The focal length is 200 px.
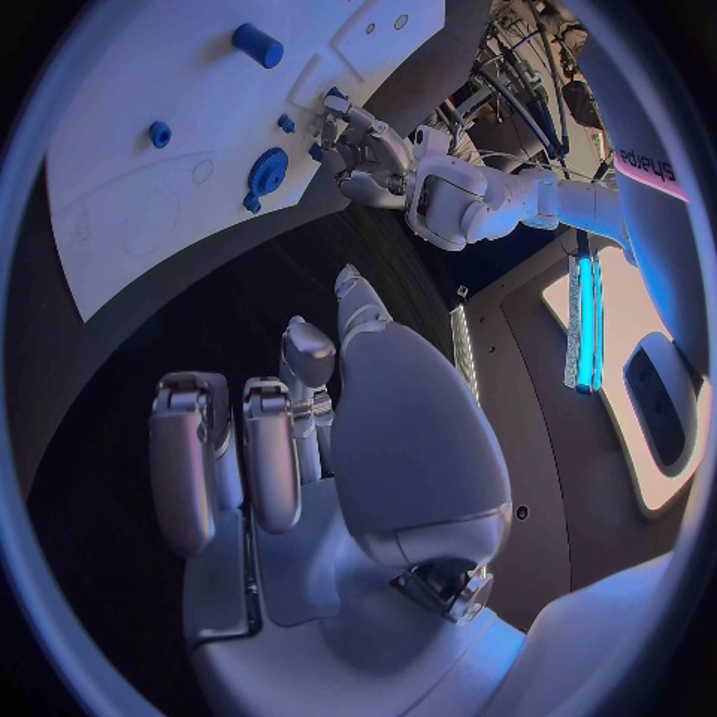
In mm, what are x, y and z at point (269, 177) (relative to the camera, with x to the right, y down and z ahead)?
(-105, -181, 201)

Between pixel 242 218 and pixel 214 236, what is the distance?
0.048m

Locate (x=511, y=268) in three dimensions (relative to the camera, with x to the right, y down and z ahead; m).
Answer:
(2.153, -0.979, 2.140)

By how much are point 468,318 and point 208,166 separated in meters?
2.672

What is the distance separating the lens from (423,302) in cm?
211.5

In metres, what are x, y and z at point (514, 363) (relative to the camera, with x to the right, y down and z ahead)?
(1.479, 0.042, 1.500)

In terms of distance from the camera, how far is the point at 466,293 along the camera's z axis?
242.6cm

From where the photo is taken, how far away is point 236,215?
0.234m

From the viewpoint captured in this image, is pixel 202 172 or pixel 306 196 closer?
pixel 202 172

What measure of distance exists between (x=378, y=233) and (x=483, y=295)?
1565 mm

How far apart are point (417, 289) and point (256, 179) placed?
6.931ft

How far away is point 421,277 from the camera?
2.280 meters

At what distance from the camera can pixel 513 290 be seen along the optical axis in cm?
194.8

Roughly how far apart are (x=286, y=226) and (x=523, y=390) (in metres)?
1.871

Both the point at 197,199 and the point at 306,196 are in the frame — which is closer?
the point at 197,199

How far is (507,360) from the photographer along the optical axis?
157.3 centimetres

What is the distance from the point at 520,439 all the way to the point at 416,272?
1746 millimetres

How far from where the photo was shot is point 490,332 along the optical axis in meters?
1.901

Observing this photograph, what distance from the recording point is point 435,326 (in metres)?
2.163

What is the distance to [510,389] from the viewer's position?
141.7cm
